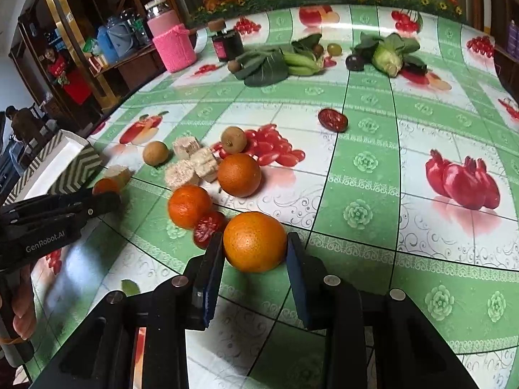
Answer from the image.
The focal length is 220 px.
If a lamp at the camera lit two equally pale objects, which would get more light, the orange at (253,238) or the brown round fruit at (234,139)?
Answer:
The orange.
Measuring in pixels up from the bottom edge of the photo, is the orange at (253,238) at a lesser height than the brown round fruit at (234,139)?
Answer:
Yes.
